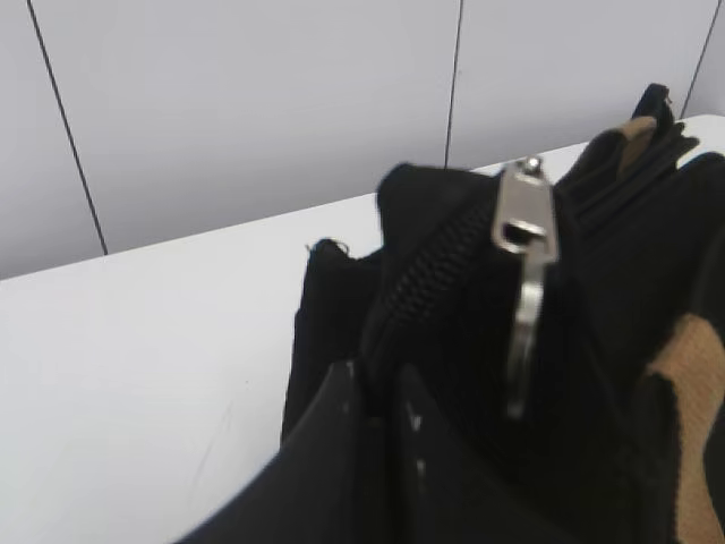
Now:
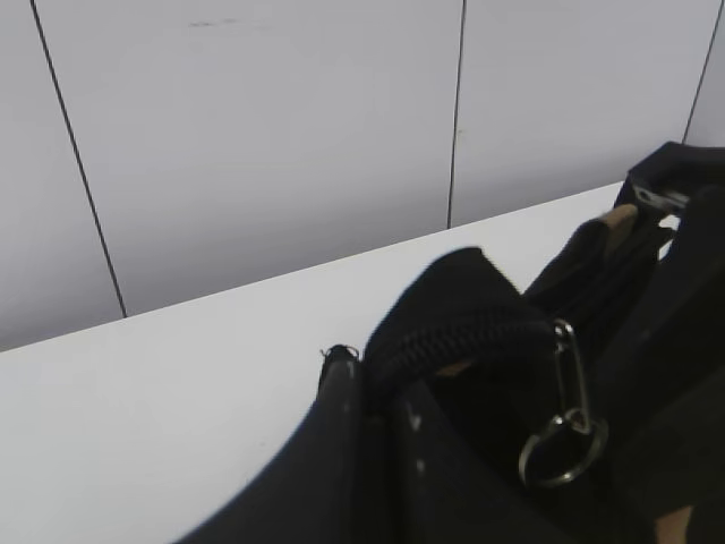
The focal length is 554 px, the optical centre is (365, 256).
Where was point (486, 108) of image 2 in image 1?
[487, 46]
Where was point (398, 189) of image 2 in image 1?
[393, 132]
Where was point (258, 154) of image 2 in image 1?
[246, 88]
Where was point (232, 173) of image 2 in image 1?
[219, 109]
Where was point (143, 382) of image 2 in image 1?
[126, 320]
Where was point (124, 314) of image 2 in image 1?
[107, 257]
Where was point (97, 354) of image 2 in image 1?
[78, 292]
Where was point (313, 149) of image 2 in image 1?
[304, 84]
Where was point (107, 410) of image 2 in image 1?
[88, 348]
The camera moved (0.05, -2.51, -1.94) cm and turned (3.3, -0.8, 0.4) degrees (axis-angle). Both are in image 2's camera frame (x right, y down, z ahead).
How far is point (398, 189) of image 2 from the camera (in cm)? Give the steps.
In image 1: (393, 132)
Lens distortion: small
With the camera's turn undone = (393, 132) rotated by (-3.3, 0.8, -0.4) degrees = (400, 165)
Shift in y = 165 − 189 = -24 px
Pixels from centre = 165 − 256 = -91 px
Depth = (focal length × move down − pixels from centre × move ahead) ÷ shift = (554 × (-2.51) − (-91) × (-1.94)) ÷ (-24) = (-1390.54 − 176.54) ÷ (-24) = -1567.08 ÷ (-24) = 65.3 cm
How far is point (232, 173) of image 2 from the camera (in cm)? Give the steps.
In image 1: (219, 109)
Lens distortion: small
With the camera's turn undone = (219, 109) rotated by (-3.3, 0.8, -0.4) degrees = (228, 144)
Shift in y = 144 − 173 = -29 px
Pixels from centre = 144 − 256 = -112 px
Depth = (focal length × move down − pixels from centre × move ahead) ÷ shift = (554 × (-2.51) − (-112) × (-1.94)) ÷ (-29) = (-1390.54 − 217.28) ÷ (-29) = -1607.82 ÷ (-29) = 55.4 cm
